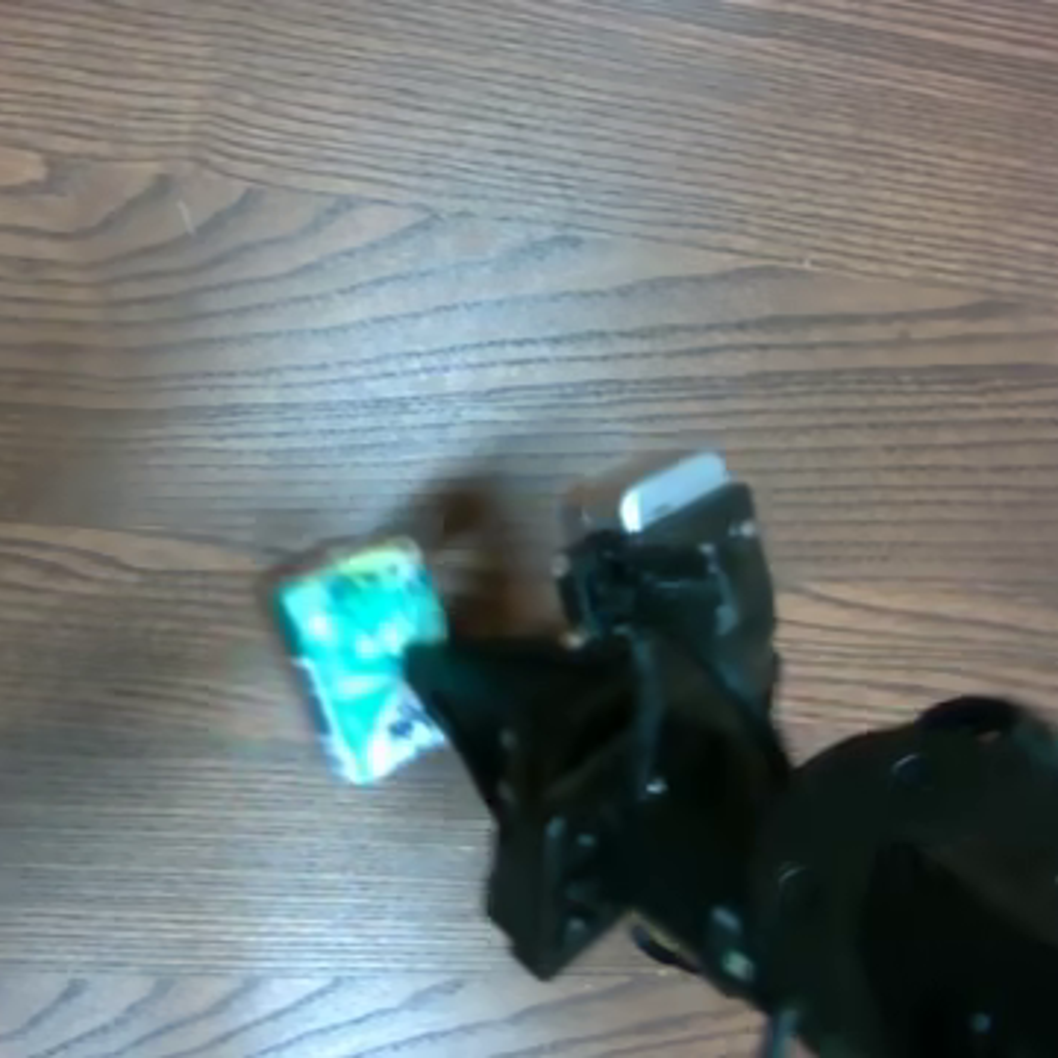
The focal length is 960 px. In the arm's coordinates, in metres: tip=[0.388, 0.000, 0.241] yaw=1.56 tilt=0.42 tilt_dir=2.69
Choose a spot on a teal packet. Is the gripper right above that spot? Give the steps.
Teal packet: at (354, 603)
Going straight down, the gripper lands at: (267, 577)
Error right in the image ~ 0.027 m
Error up in the image ~ -0.006 m
Image right, in the arm's axes = (cos(yaw), sin(yaw)) = (cos(1.56), sin(1.56)) = (0.011, 1.000)
Image up, in the arm's axes = (-sin(yaw), cos(yaw)) = (-1.000, 0.011)
Move = error right * image right + error up * image up = 0.027 * (0.011, 1.000) + (-0.006) * (-1.000, 0.011) = (0.006, 0.027) m
Goal = tip + move = (0.388, 0.000) + (0.006, 0.027) = (0.394, 0.027) m
Distance to move = sqrt(0.006**2 + 0.027**2) = 0.028 m
Lined up (within 0.02 m)? 0.028 >= 0.02, so no
